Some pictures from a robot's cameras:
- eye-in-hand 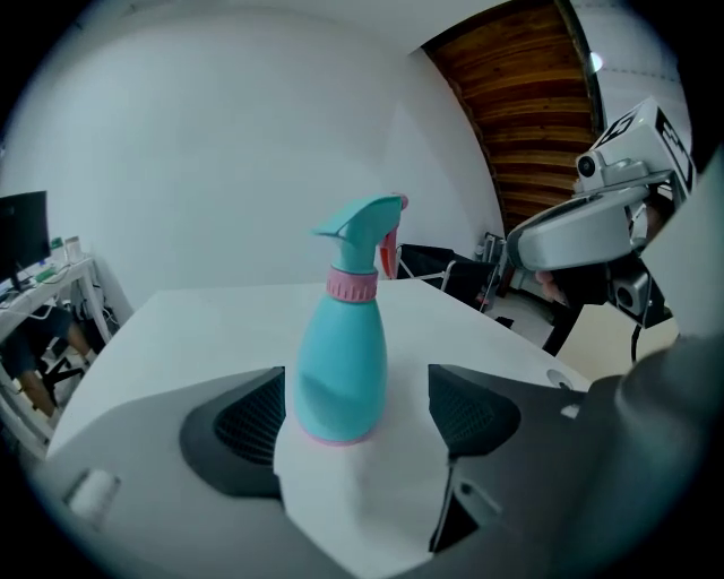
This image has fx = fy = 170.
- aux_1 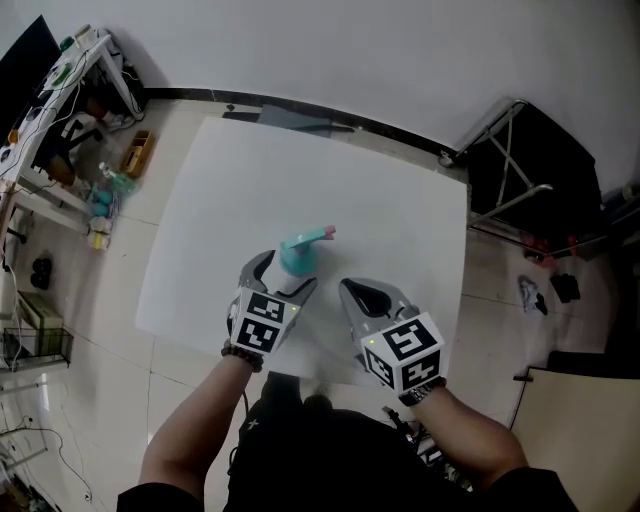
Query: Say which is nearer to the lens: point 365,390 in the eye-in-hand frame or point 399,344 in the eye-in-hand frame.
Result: point 365,390 in the eye-in-hand frame
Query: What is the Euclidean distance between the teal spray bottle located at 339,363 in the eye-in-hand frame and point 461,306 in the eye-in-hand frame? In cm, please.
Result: 45.8
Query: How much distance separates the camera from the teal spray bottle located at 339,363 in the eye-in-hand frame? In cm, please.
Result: 9.2
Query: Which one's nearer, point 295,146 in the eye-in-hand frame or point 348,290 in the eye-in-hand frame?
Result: point 348,290 in the eye-in-hand frame
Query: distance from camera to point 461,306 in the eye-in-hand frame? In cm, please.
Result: 44.0
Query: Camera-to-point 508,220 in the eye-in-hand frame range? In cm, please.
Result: 209.8
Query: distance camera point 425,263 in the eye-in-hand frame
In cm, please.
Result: 112.5
